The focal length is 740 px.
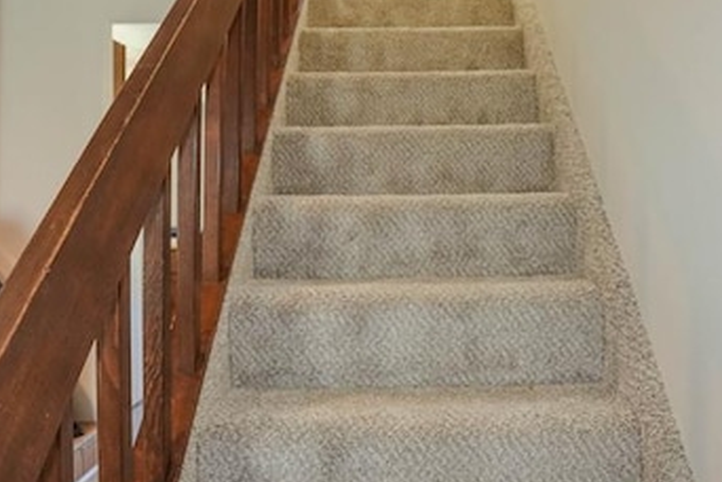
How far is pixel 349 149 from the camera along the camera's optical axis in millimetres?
1896

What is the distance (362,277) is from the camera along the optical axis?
1676 millimetres

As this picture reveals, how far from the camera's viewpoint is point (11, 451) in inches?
27.1

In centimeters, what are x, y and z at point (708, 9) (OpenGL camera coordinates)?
(50, 34, -102)

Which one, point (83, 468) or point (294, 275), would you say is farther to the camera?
point (83, 468)

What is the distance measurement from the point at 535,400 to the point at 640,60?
2.16 feet

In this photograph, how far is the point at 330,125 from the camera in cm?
213

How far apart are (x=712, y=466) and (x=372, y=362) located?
0.65m

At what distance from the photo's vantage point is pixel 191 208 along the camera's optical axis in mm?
1243

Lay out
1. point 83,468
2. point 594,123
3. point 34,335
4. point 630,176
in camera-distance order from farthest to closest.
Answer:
point 83,468 > point 594,123 > point 630,176 > point 34,335

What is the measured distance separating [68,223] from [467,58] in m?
1.74

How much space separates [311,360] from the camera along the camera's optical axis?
1468 millimetres

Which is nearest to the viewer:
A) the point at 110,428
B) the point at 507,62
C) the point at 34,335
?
the point at 34,335

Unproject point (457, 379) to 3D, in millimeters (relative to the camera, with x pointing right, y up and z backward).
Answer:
(192, -271, -1451)

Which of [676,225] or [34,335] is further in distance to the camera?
[676,225]

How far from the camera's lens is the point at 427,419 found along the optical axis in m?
1.27

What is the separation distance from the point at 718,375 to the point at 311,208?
0.96 meters

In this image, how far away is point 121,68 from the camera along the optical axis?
4.05 m

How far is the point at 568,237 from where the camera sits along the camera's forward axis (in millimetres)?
1660

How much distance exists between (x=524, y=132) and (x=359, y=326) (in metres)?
0.75

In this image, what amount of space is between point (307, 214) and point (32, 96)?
2.70 m

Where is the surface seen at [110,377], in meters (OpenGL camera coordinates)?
(-0.31, -0.17, -0.96)

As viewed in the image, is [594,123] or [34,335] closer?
[34,335]
